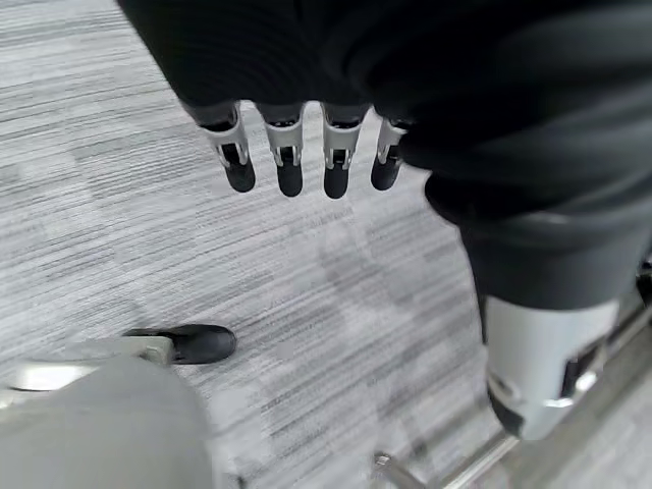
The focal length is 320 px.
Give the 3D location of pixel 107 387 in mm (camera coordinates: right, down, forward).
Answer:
(-131, 73, 185)

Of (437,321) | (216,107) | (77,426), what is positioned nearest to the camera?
(216,107)

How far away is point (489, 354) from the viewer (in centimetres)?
7.8

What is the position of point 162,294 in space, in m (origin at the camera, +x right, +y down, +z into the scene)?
(-0.298, 0.056, 0.558)

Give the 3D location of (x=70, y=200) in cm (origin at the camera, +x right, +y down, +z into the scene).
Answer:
(-43.9, -10.5, 53.4)

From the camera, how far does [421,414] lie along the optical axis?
2.265ft

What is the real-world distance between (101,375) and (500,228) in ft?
0.78

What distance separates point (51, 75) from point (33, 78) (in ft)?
0.09

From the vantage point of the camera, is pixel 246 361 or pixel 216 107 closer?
pixel 216 107

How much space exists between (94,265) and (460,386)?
773mm

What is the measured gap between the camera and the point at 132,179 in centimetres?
56.8

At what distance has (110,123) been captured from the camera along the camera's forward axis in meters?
0.57

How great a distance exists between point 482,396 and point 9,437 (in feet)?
2.70

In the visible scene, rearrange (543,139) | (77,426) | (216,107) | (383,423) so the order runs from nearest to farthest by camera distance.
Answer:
(543,139) < (216,107) < (77,426) < (383,423)

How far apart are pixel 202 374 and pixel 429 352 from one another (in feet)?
1.56

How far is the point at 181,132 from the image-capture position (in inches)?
23.82

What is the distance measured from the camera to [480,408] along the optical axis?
744 mm

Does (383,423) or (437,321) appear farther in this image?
(437,321)

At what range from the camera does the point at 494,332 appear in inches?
2.82

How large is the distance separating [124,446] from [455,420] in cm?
73.4

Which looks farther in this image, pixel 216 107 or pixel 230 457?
pixel 230 457

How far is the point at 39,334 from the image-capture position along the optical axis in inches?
19.52

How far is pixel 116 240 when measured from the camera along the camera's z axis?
0.55 metres
